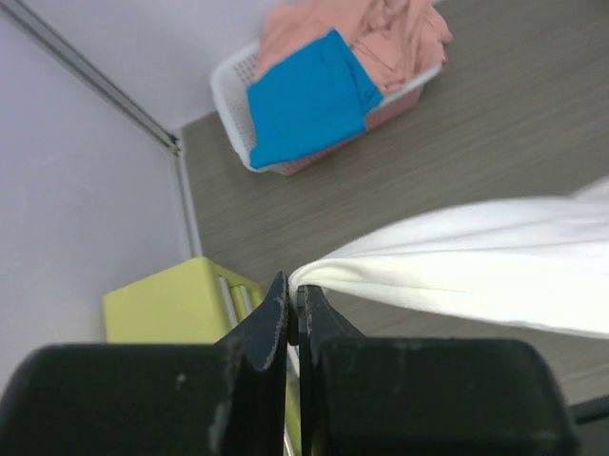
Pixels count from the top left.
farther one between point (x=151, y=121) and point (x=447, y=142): Point (x=151, y=121).
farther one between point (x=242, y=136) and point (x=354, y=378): Point (x=242, y=136).
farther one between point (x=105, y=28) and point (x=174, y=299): Point (x=105, y=28).
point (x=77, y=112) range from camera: 59.1 cm.
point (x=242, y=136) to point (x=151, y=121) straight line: 27.3 cm.
